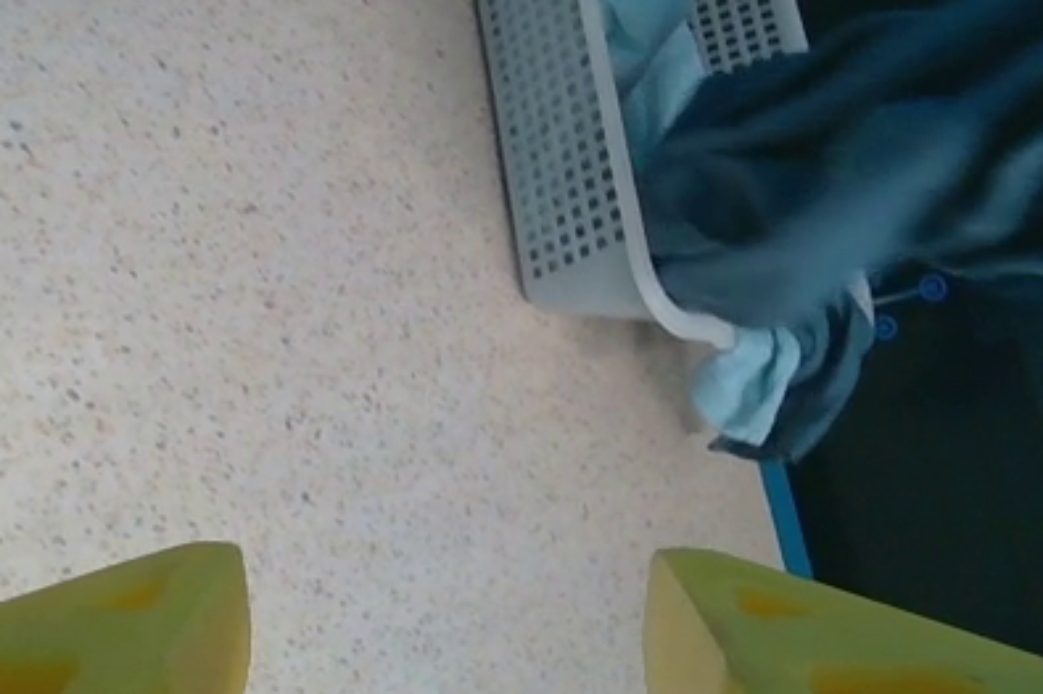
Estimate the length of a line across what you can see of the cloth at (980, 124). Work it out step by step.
True size ≈ 12.5 cm
Edge pixels: (943, 7), (1027, 273)
Size in pixels = √((1027 - 943)² + (273 - 7)²) = 279 px
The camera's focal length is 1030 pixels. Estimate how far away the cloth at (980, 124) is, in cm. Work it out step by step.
Depth = focal length · true size / size in pixels = 1030 · 12.5 / 279 = 46.1 cm
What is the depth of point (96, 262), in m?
0.399
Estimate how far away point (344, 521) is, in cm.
44.6
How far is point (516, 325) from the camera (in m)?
0.566
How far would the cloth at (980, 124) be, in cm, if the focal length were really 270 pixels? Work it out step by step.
Depth = focal length · true size / size in pixels = 270 · 12.5 / 279 = 12.1 cm
